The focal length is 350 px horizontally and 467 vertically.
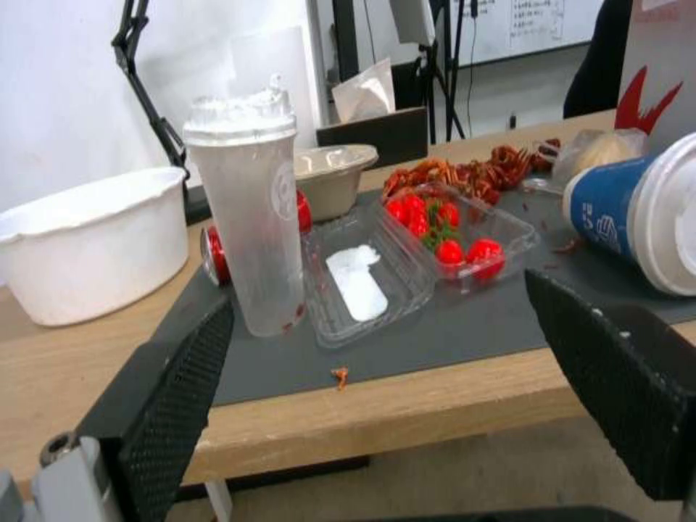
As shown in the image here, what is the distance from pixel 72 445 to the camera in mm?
64

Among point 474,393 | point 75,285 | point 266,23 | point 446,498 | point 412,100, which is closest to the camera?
point 474,393

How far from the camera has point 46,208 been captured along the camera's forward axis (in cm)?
46.6

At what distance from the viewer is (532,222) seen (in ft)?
1.335

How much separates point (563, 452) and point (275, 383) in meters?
1.156

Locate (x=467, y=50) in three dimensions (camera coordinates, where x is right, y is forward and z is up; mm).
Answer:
(861, 2515, 1148)

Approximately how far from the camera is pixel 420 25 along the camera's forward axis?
4.205ft

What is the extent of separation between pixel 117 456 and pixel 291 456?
18.0cm

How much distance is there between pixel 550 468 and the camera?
1.054m

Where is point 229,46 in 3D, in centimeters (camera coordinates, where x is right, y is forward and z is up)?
(-24.9, 74.5, 34.6)

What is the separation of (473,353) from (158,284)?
14.33 inches

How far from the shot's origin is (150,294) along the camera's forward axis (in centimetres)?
42.2

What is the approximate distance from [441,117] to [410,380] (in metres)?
2.522

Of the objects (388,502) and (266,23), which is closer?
(266,23)

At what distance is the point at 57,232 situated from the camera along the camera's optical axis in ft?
1.136

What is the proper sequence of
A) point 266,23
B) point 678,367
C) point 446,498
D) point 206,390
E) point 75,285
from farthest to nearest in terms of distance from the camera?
point 446,498 → point 266,23 → point 75,285 → point 206,390 → point 678,367

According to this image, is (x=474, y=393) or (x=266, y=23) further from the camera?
(x=266, y=23)

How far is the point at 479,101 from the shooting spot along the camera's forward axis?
2821 mm

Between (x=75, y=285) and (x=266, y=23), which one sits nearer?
(x=75, y=285)

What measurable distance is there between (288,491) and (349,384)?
3.344 feet

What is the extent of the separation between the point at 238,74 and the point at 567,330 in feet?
2.541

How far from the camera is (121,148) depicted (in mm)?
785

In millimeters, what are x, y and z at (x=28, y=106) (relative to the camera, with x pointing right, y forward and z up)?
(-681, 751, 253)
